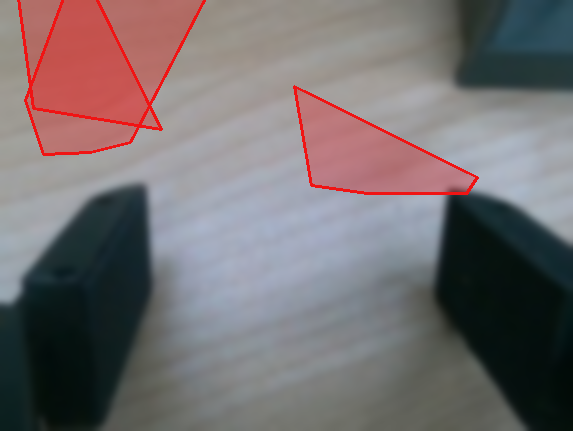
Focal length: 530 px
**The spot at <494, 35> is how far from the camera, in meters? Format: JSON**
{"value_m": 0.124}

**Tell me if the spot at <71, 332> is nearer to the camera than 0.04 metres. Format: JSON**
{"value": false}

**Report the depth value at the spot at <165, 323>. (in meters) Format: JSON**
{"value_m": 0.104}

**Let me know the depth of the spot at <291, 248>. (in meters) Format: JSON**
{"value_m": 0.114}

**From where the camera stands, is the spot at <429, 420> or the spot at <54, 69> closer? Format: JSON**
{"value": "spot at <429, 420>"}

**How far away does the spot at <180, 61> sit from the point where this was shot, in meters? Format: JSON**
{"value_m": 0.135}

